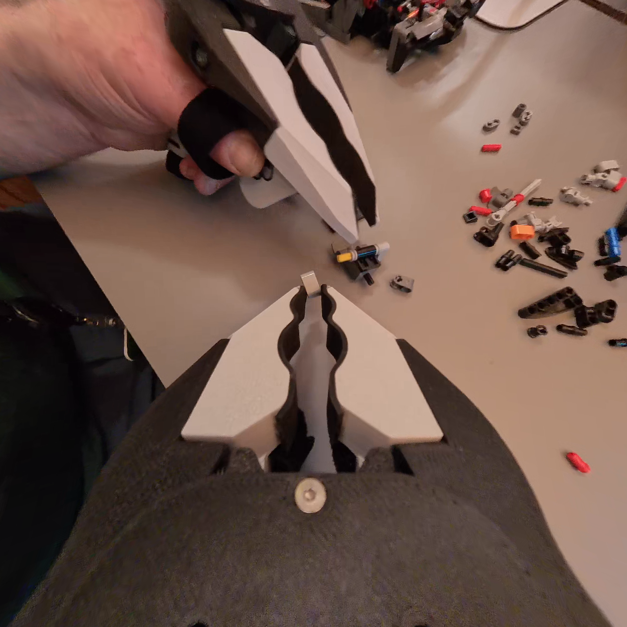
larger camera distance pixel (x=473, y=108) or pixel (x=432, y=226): Pixel (x=473, y=108)
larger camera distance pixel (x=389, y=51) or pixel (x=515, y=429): Pixel (x=389, y=51)
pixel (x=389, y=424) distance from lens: 66 mm
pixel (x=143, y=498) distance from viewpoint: 52 mm
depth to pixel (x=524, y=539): 47 mm
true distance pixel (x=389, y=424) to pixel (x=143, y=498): 55 mm
